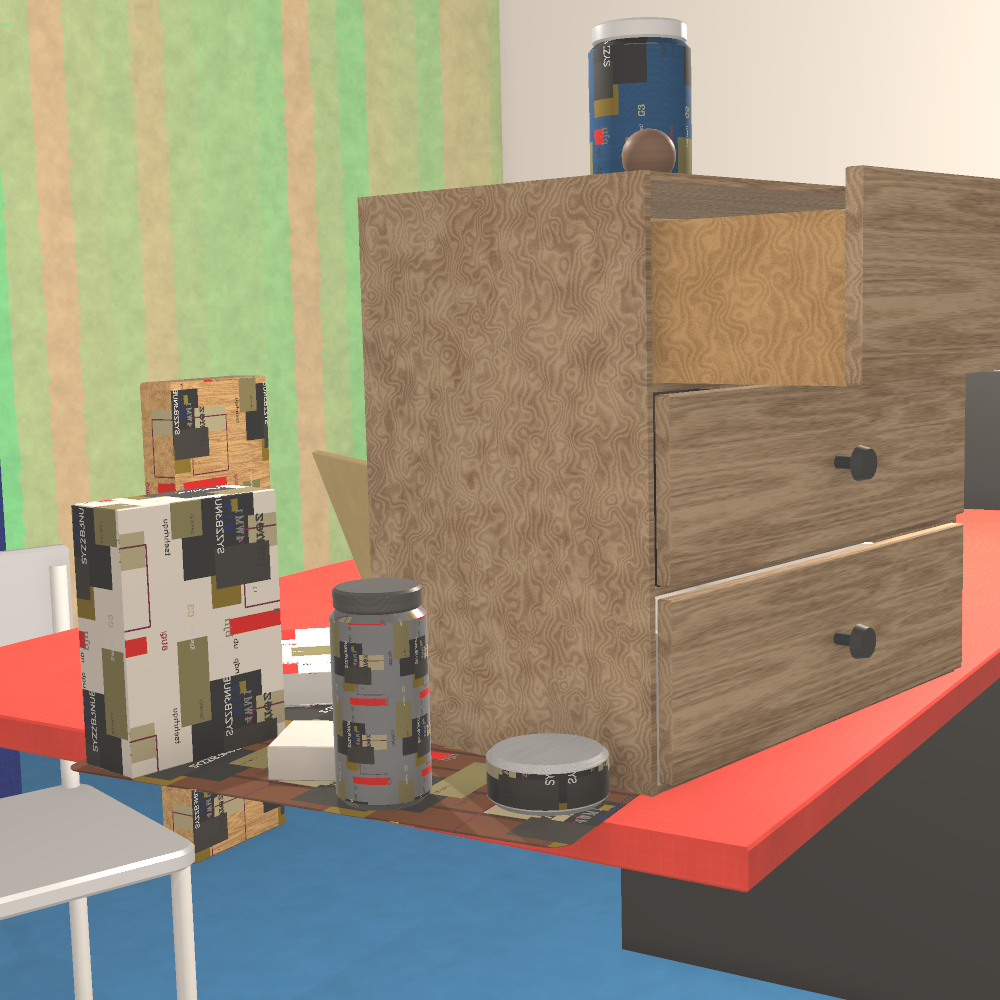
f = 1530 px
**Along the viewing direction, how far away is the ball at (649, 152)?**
43.5 inches

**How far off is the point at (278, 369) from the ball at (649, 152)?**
157.3 inches

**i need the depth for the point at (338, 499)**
66.3 inches

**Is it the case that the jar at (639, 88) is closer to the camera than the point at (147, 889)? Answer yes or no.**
yes

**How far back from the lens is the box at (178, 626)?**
45.3 inches

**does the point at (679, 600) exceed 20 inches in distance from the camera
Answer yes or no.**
yes

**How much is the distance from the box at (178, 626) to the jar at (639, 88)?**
21.3 inches

